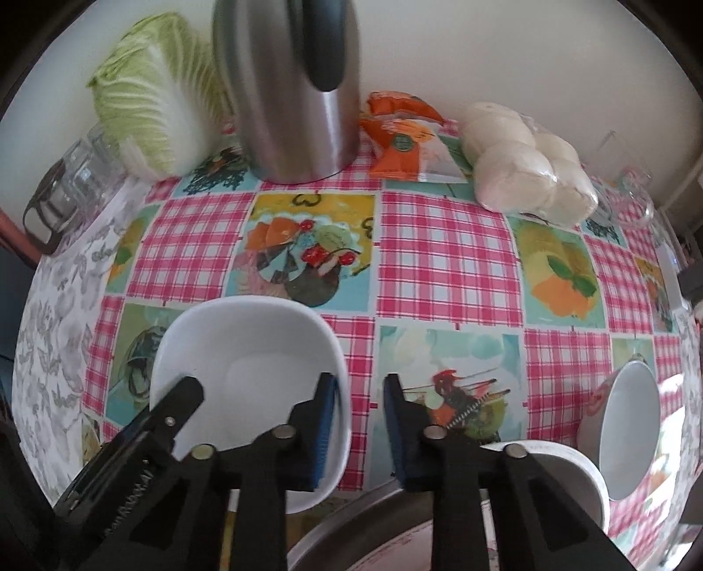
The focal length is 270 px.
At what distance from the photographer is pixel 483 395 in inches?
6.87

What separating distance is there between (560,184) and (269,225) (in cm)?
27.2

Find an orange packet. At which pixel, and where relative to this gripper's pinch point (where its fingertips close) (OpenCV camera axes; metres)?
(404, 141), offset (0.041, -0.187, 0.077)

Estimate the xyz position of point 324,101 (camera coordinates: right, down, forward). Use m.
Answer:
(-0.026, -0.169, 0.171)

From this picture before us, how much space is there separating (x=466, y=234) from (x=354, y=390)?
160 mm

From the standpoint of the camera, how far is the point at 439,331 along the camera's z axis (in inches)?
7.49

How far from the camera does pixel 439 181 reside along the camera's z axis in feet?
0.74

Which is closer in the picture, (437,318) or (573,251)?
(437,318)

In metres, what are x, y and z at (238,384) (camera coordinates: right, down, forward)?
(-0.084, 0.054, 0.175)

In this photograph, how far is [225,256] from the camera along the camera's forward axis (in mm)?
211

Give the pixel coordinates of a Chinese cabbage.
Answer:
(149,97)

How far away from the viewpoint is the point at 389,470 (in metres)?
0.16

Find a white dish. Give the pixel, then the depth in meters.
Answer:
(553,461), 0.104 meters

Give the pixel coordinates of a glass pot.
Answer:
[57,198]

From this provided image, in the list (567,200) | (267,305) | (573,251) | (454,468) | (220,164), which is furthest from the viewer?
(220,164)

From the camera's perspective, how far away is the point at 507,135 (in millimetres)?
181

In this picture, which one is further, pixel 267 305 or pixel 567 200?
pixel 567 200

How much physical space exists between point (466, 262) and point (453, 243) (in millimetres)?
20

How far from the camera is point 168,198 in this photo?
0.24m

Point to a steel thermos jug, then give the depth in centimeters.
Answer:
[298,97], 16.0 centimeters

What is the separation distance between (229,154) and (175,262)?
0.16 m

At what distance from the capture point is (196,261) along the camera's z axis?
8.26 inches
